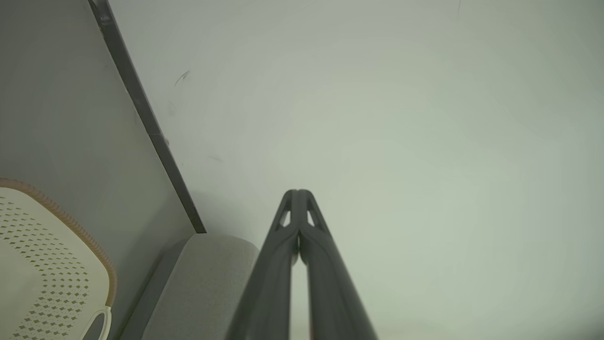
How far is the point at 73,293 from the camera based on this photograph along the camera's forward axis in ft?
1.238

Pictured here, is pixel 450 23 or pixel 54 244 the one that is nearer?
pixel 54 244

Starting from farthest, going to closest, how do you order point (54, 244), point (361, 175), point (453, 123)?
1. point (361, 175)
2. point (453, 123)
3. point (54, 244)

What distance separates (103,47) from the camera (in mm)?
581

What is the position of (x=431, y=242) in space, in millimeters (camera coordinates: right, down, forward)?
(544, 326, 960)

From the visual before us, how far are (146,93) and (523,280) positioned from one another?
1.795 meters

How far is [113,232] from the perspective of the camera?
610 millimetres

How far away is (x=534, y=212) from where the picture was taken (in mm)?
844

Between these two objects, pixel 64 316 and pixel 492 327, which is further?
pixel 492 327

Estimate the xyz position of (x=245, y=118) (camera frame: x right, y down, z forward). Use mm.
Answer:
(-174, -143, 714)

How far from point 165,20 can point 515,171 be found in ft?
3.790

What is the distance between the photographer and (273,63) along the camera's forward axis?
0.627 m

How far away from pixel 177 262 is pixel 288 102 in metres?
0.583

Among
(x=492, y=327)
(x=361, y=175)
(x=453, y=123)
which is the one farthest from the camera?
(x=492, y=327)

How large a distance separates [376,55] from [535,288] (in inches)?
57.32

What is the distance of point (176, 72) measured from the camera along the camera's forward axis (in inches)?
25.54

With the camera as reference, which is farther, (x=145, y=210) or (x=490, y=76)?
(x=145, y=210)

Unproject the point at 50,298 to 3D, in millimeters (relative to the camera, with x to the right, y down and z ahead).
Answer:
(-437, 233, 369)

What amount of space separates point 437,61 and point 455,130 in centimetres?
22.2

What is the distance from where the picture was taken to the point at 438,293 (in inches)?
45.65

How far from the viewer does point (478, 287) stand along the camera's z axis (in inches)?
44.04

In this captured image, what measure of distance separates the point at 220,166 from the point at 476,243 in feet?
3.571

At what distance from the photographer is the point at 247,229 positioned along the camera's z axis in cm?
97.8
